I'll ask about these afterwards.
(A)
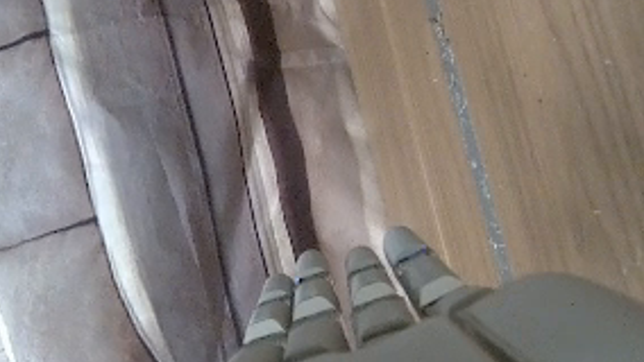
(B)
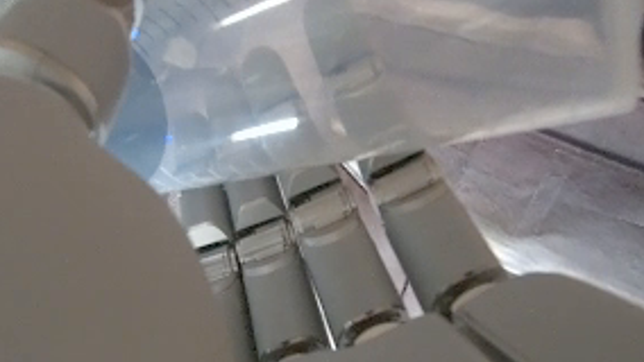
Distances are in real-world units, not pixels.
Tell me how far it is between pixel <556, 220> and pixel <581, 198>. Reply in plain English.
The estimated distance from pixel <581, 198> to pixel <556, 220> is 0.026m.
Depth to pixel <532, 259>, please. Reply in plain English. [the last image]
The picture puts pixel <532, 259> at a depth of 0.491m.
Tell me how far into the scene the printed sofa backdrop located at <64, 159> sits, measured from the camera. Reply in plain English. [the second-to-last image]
The printed sofa backdrop located at <64, 159> has a depth from the camera of 0.510m.
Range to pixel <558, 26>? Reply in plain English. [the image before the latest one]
From the look of it, pixel <558, 26> is 0.208m from the camera.
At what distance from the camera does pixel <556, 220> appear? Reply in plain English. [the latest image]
The distance from the camera to pixel <556, 220> is 0.486m.
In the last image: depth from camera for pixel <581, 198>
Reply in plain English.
The estimated depth of pixel <581, 198> from the camera is 0.482m.
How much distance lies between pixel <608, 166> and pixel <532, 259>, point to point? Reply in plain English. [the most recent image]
Pixel <608, 166> and pixel <532, 259> are 0.095m apart.
